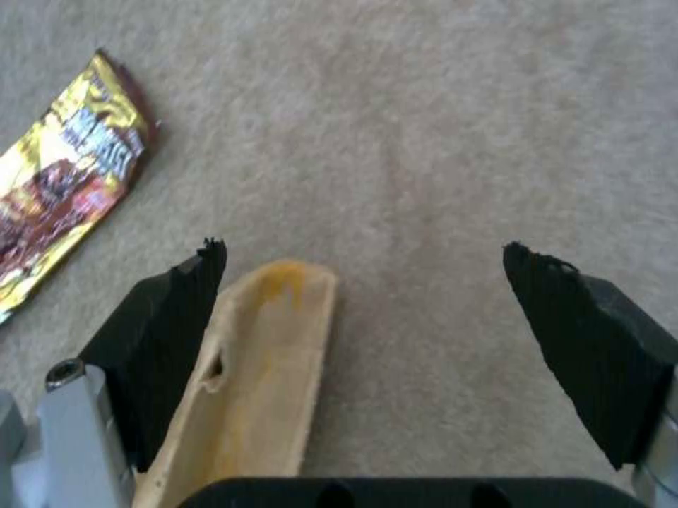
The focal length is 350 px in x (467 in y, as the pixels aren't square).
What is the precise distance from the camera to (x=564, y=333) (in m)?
0.10

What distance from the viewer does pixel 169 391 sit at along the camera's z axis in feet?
0.28

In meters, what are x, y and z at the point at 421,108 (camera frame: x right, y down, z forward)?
(0.058, -0.079, 0.246)

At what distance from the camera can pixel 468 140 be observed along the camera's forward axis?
0.24m

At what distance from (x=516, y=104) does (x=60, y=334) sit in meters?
0.33

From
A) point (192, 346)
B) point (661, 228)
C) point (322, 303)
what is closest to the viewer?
point (192, 346)

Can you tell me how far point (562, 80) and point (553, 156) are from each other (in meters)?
0.05

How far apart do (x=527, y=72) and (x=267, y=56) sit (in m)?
0.19

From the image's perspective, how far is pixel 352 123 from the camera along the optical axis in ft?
0.80

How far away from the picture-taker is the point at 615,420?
0.08 metres

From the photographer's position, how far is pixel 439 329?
212 millimetres

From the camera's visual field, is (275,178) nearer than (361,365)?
No

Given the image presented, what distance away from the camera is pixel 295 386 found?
0.584 feet

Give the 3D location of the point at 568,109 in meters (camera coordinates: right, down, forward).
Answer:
(0.162, -0.078, 0.243)

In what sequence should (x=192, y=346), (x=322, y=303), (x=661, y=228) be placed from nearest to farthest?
(x=192, y=346) → (x=322, y=303) → (x=661, y=228)

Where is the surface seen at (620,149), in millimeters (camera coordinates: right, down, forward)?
(193, -55, 236)

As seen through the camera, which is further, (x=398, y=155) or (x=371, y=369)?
(x=398, y=155)

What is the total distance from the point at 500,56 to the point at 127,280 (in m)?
0.29

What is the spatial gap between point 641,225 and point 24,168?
411mm

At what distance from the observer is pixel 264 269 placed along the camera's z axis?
174 mm

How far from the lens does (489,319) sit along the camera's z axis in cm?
21.3

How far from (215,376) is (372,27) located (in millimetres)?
218

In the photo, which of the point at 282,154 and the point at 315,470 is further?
the point at 282,154
